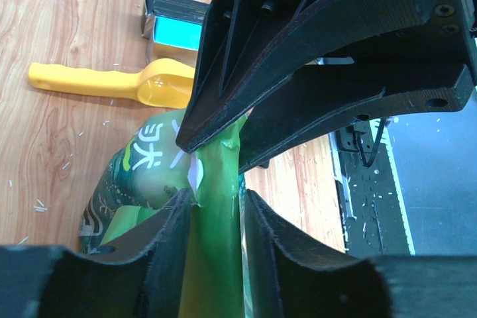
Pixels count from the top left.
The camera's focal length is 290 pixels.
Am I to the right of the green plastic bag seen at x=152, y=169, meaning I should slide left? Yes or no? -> yes
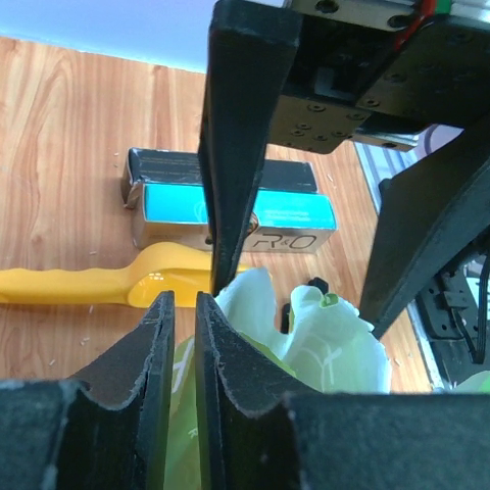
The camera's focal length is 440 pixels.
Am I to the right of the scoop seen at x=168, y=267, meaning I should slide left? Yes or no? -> yes
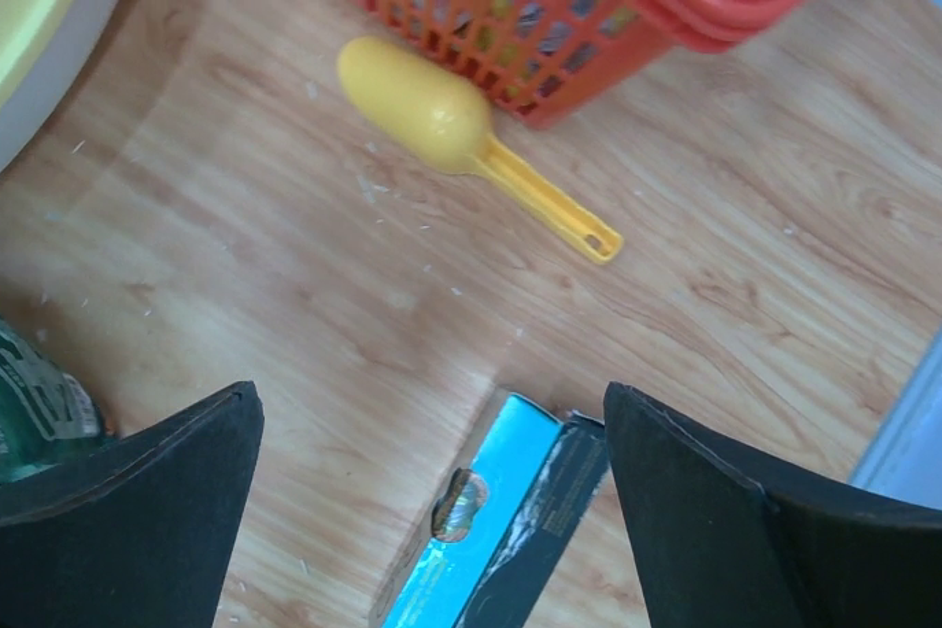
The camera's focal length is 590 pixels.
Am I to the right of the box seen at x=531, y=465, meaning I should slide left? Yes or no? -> no
